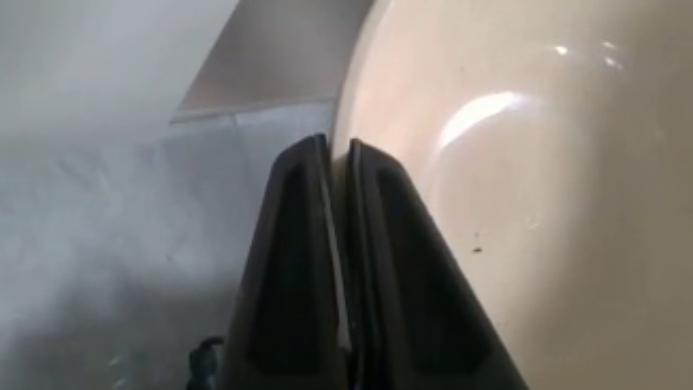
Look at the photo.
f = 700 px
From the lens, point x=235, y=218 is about 84.5 centimeters away.
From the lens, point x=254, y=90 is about 65.8 centimeters away.
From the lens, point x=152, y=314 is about 78.0 centimeters away.
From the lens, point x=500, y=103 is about 17.9 centimeters away.
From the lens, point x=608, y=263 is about 18.7 centimeters away.
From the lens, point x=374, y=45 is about 11.6 centimeters away.
